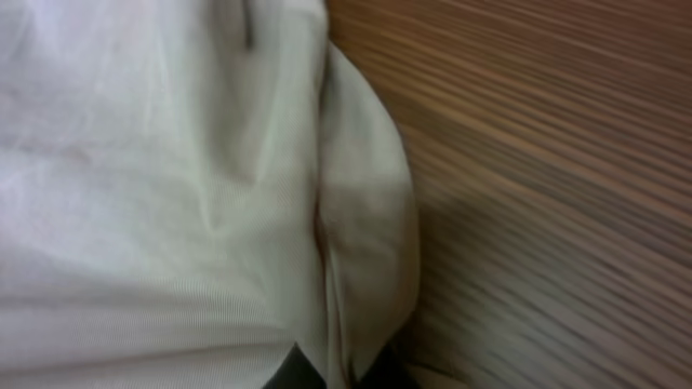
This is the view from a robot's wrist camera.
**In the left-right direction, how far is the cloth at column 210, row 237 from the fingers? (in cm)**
4.3 centimeters left.

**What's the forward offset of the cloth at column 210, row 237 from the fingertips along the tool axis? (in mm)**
24 millimeters.

